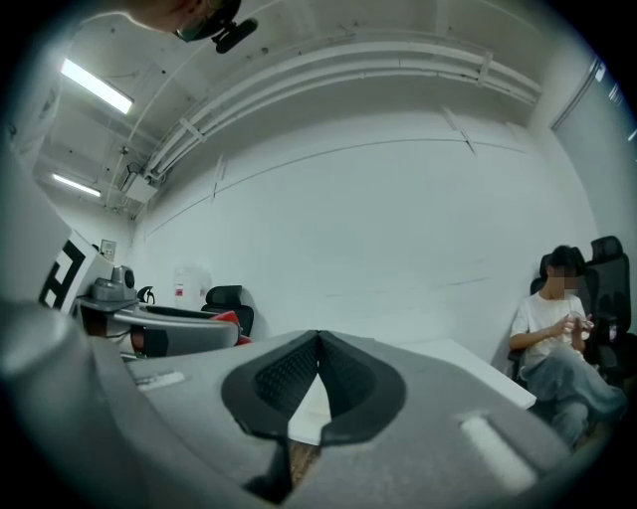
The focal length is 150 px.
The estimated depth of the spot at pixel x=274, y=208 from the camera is 43.5 inches.
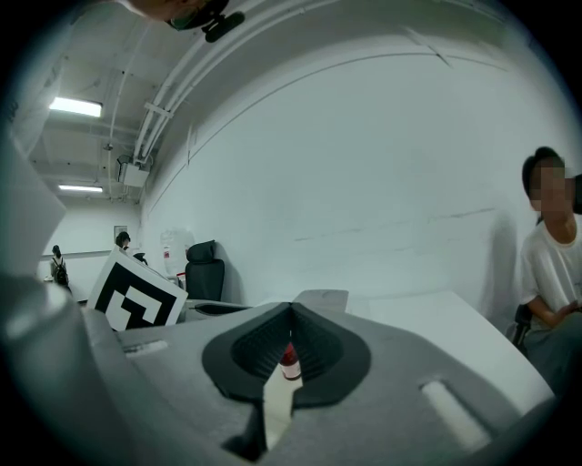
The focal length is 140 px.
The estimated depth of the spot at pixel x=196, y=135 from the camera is 50.7 inches.
